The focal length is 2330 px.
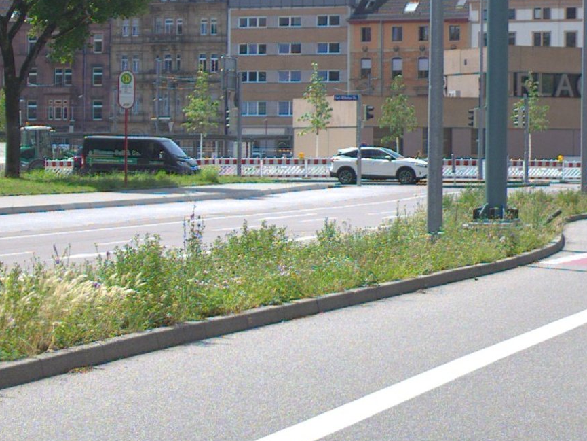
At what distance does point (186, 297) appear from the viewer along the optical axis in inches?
626

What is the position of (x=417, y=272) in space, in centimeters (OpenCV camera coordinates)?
(118, 50, 2225)

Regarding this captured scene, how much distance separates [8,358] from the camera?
43.7 ft

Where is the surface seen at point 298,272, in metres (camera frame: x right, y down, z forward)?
(0.04, 0.43, 19.42)

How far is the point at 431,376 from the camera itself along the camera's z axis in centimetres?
1425

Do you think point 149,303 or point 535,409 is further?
point 149,303

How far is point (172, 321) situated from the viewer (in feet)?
51.7

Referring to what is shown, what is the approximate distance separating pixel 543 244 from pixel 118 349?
16.2 m

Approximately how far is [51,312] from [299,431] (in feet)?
10.2

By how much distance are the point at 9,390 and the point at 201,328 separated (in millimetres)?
3327

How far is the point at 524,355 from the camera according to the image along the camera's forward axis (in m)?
15.7

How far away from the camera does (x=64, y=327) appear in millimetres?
13979

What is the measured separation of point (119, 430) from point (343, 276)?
358 inches

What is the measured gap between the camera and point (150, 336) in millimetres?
14893

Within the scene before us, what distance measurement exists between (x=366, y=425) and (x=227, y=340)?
13.8 feet

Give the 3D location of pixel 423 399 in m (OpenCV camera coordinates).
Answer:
(0.72, 0.99, 12.95)

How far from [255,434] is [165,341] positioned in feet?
12.8

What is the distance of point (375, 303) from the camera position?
1999 centimetres

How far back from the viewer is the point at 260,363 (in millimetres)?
14515
